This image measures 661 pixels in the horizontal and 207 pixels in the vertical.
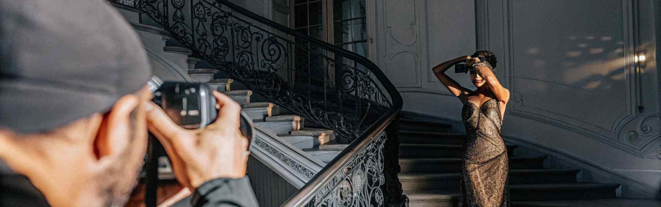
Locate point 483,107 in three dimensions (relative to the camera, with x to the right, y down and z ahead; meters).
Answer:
(0.86, 0.02, 2.78)

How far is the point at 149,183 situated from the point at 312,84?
5.45 meters

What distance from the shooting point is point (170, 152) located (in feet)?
0.98

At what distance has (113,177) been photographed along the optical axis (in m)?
0.26

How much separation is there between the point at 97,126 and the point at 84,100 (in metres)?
0.02

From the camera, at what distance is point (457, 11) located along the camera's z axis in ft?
17.1

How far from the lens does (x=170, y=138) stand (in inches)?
11.6

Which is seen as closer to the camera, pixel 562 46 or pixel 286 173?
pixel 286 173

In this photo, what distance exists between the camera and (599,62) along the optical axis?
4.31 m

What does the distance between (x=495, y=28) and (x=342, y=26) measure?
2.02 metres

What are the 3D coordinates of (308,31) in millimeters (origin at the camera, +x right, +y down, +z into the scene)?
(-296, -961, 6566)

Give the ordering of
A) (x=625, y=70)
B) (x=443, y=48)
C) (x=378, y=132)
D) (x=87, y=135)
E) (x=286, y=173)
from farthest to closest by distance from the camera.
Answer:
(x=443, y=48) > (x=625, y=70) > (x=286, y=173) > (x=378, y=132) > (x=87, y=135)

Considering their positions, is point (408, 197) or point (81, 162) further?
point (408, 197)

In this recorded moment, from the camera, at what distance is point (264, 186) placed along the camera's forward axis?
196 cm

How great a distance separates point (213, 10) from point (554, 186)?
289 cm

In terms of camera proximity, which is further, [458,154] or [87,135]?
[458,154]

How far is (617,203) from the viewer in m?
3.64

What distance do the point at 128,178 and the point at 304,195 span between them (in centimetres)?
140

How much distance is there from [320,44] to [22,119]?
11.4 feet

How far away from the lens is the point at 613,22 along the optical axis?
166 inches

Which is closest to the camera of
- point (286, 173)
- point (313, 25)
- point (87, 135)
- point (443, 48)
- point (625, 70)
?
point (87, 135)

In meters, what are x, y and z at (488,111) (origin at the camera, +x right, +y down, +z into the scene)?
(0.88, 0.05, 2.76)

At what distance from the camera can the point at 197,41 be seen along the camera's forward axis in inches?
23.4
